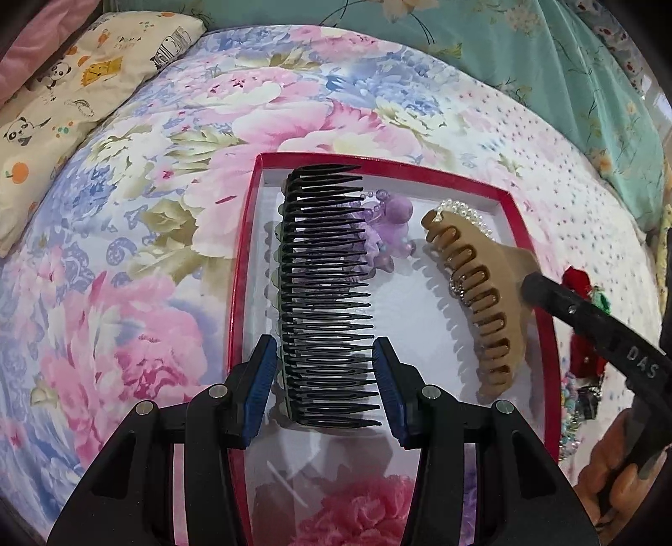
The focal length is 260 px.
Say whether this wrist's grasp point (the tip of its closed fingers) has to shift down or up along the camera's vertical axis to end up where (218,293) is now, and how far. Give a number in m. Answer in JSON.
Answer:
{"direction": "up", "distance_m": 0.025}

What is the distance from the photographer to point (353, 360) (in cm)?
12.8

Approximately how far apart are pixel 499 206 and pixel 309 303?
0.630 feet

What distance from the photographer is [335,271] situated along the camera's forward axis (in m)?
0.134

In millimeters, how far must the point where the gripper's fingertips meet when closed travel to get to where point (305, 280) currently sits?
35

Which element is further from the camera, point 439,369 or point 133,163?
point 133,163

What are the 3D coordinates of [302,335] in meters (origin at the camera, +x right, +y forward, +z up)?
(-0.011, 0.128, -0.030)

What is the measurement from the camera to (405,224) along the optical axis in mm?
155

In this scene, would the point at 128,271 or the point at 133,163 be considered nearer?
the point at 128,271

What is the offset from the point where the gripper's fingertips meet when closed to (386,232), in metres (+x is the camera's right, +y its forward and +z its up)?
(0.037, 0.017, 0.060)

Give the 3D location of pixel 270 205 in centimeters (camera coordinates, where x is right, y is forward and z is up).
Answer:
(-3.6, 16.6, 4.7)

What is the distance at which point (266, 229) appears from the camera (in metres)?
0.158

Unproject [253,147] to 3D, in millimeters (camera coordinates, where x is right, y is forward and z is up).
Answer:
(-57, 189, 106)

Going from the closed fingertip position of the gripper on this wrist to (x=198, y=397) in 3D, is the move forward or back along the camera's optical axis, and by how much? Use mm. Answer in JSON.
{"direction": "back", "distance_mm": 60}

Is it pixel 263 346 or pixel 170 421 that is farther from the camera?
pixel 263 346

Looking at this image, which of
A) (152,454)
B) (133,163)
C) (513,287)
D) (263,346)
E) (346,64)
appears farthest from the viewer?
(346,64)

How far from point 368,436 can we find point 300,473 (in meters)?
0.042

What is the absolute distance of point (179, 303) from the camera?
132mm

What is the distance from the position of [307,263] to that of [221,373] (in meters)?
0.074

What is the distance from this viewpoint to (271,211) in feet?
0.540

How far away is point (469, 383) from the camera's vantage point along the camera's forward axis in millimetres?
139

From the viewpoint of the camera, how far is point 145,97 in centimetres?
21.2

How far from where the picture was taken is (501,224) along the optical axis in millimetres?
189

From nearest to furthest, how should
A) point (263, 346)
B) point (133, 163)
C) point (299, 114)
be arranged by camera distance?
point (263, 346), point (133, 163), point (299, 114)

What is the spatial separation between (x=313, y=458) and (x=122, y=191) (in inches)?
9.02

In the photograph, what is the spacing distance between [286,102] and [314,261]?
188 mm

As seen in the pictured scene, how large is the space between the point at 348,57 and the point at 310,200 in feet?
0.903
